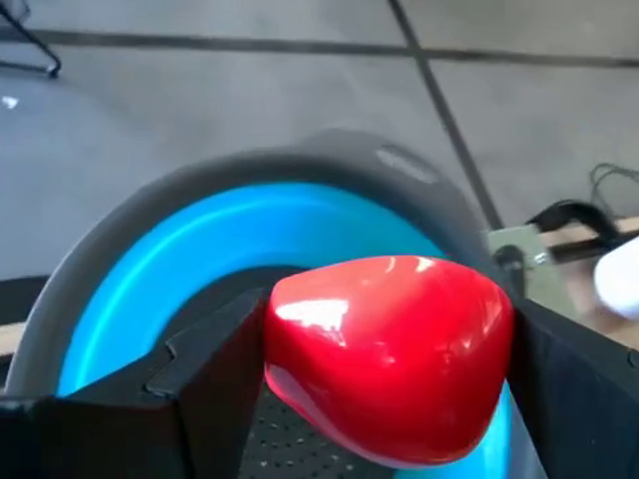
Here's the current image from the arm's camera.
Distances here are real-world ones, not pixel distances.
- From the point at [498, 28], how far is the point at [463, 217]? Reply in plain English.
- Straight-line distance, the point at [498, 28] to the point at [463, 217]: 3.0 m.
- Give the depth of the point at [408, 41] relative to the camera. Answer in a sentence.
- The distance from the camera to the point at [408, 41] is 2.3 m.
- distance camera the point at [449, 77]
Answer in a sentence.
- The point at [449, 77] appears at a camera distance of 2.3 m.
- Compute the depth of the point at [13, 39] in camera coordinates. Answer in a sentence.
- Measured from the camera, the point at [13, 39] is 1.6 m away.
- Could you estimate how far the point at [522, 140] is from the camera? Answer in a sentence.
- From the lens, the point at [522, 140] is about 2.2 m away.
- What's the spatial distance between the point at [522, 140] and the point at [342, 238]? Answer in a sentence.
- The direct distance between the point at [522, 140] and the point at [342, 238] works out to 2.3 m.
- Can you tell how far the point at [463, 217] is from the camera? Answer in a sentence.
- Seen from the camera, the point at [463, 217] lies at a depth of 0.2 m.
- ok so the point at [498, 28] and the point at [342, 238], which one is further away from the camera in this shot
Answer in a sentence.
- Given the point at [498, 28] and the point at [342, 238], the farther one from the lens is the point at [498, 28].
